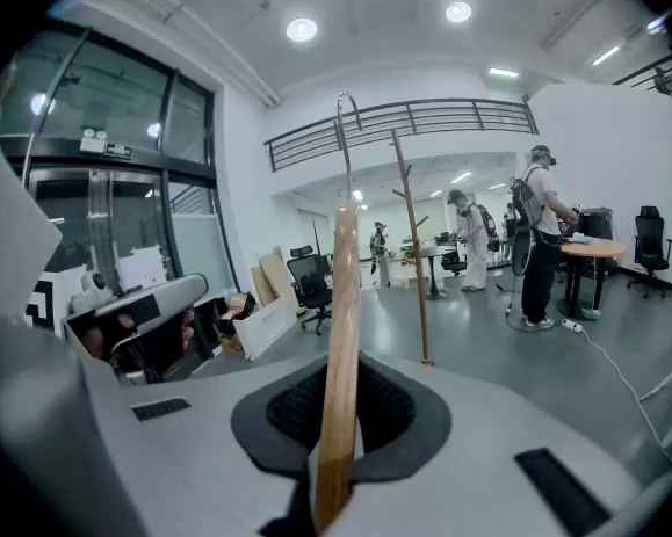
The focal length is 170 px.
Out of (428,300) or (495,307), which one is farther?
(428,300)

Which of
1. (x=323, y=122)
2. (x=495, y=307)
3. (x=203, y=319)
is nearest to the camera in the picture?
(x=495, y=307)

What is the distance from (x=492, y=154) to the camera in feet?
8.689

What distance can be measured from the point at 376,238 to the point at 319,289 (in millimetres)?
2529

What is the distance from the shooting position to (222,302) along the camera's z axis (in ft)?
7.784

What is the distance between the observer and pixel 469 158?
3.035 metres

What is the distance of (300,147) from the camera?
11.783ft

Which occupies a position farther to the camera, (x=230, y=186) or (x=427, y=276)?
(x=427, y=276)

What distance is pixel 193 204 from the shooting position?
2.576m

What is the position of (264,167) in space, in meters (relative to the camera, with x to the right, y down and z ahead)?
(-1.730, -2.379, 3.671)

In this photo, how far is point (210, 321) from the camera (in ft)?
8.218

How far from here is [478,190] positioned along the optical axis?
5207mm

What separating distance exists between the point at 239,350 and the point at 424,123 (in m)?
5.493

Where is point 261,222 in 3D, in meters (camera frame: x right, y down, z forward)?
(-1.563, -0.965, 3.477)

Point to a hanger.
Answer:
[421, 288]

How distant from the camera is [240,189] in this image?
2.928m

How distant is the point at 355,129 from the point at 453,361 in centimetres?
440.2

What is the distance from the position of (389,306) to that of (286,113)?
5146 millimetres
